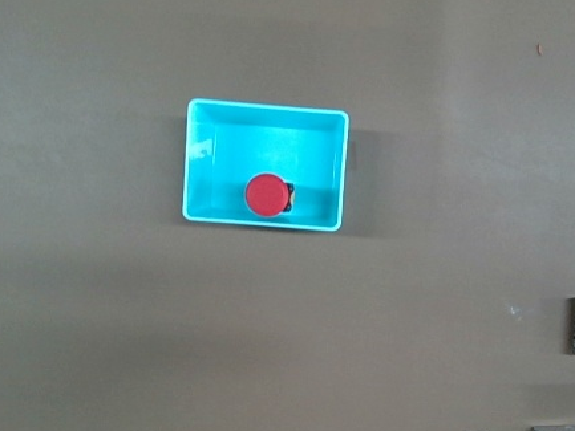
what is distance of pixel (340, 411) to the camera
In centimeters, please. Round it. Tell me briefly.

Estimated at 54 cm.

What depth would a depth sensor at the camera report for pixel (380, 47) in centimeters? Round it. Answer in a sentence.

Pixel (380, 47) sits about 53 cm away.

what is distance between the cyan box at pixel (264, 108) and pixel (13, 378)
In centimeters, please. Round it. Tell me briefly. If something is missing from the image, reply N/A.

Estimated: 39 cm.

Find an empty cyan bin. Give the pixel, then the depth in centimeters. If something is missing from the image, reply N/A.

N/A

